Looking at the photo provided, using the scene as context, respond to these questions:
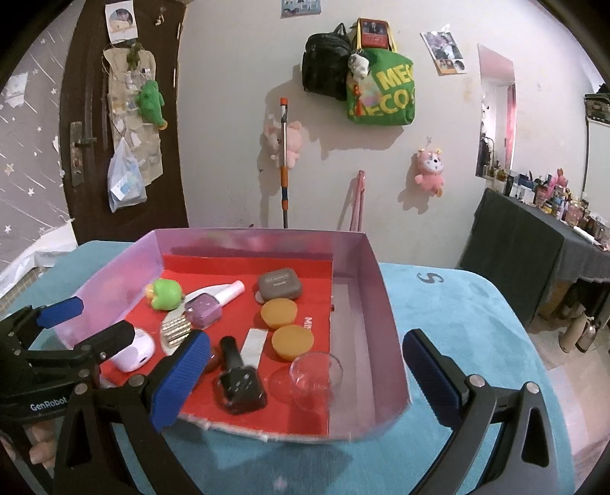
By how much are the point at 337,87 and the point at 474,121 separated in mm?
788

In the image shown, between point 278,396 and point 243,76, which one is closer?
point 278,396

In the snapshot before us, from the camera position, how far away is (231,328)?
0.771 feet

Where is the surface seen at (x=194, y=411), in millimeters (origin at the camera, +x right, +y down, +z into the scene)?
(-91, 120, 147)

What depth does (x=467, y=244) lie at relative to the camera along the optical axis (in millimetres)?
1216

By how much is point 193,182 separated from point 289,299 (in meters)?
1.311

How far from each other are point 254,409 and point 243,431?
0.146ft

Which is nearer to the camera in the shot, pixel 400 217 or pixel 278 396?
pixel 278 396

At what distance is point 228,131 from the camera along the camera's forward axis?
1.078 meters

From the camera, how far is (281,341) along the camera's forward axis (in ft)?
0.650

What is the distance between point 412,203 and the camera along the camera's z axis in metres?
1.160

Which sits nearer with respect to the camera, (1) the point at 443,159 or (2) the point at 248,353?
(2) the point at 248,353

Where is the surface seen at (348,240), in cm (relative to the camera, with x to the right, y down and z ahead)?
(5.4, -3.0, 28.7)

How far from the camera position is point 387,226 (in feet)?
4.102

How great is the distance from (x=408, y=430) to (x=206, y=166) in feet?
4.689

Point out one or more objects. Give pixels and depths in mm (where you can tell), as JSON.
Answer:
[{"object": "purple nail polish bottle", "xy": [203, 309], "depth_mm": 230}, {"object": "teal-covered desk", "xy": [457, 324], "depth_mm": 231}, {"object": "grey case", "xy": [280, 286], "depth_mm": 263}, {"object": "green toy", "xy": [164, 293], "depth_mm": 238}, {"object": "dark nail polish bottle", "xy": [238, 380], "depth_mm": 159}, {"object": "clear dome", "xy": [316, 374]}]

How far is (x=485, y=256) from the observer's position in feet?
3.360

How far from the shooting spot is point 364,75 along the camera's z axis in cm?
69.3
